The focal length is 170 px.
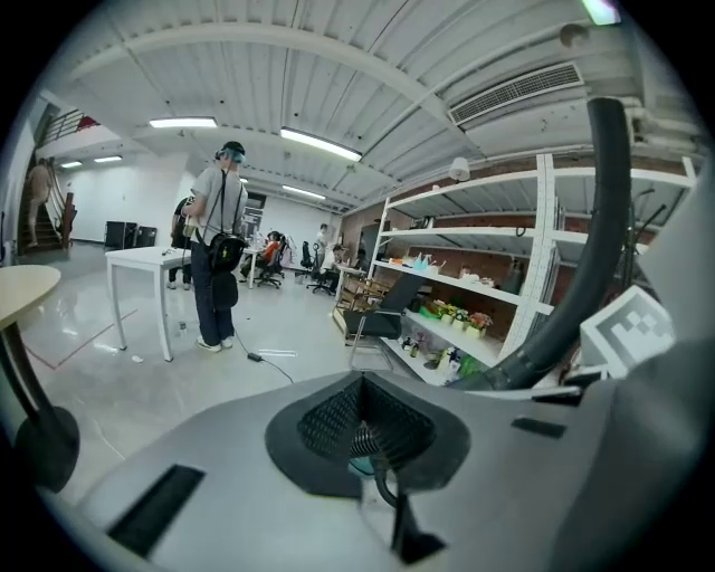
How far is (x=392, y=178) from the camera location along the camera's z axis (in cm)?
330.0

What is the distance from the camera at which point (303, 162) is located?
3.29m

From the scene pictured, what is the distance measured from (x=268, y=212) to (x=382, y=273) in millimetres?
4603

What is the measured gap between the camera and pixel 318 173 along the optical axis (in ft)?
12.52

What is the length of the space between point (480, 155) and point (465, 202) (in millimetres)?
840

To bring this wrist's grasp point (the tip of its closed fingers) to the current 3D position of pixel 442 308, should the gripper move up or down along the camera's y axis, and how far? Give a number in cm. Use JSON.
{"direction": "down", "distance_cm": 16.1}

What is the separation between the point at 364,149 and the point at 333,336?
3087 millimetres

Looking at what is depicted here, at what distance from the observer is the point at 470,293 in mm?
1716

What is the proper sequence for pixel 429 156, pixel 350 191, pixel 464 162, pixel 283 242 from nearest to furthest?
pixel 464 162
pixel 429 156
pixel 283 242
pixel 350 191

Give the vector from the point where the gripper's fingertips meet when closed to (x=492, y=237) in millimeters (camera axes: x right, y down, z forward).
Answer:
(1043, -452, 1000)

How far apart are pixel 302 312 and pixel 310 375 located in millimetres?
1495

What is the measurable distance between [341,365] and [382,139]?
3171mm

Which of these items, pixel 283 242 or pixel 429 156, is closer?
pixel 429 156

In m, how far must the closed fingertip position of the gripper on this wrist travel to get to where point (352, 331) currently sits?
1.34

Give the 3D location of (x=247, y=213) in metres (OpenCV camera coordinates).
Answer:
(-3.901, -2.577, 5.006)

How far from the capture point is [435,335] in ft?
6.63

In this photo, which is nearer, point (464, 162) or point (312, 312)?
point (464, 162)

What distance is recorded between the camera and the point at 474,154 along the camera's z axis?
1.77m

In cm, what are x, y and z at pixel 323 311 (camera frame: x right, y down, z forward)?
(-63.9, 42.2, 295.9)

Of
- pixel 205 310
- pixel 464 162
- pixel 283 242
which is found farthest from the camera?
pixel 283 242

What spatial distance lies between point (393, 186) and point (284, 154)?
8.399 ft

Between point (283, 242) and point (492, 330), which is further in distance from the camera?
point (283, 242)

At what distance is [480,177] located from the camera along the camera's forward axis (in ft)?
5.44

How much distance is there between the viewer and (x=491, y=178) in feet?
3.23

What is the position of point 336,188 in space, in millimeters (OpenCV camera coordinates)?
(-674, -2989, 4629)

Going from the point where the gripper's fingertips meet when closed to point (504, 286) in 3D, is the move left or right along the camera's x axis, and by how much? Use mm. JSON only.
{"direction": "right", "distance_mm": 954}

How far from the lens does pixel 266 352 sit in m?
1.43
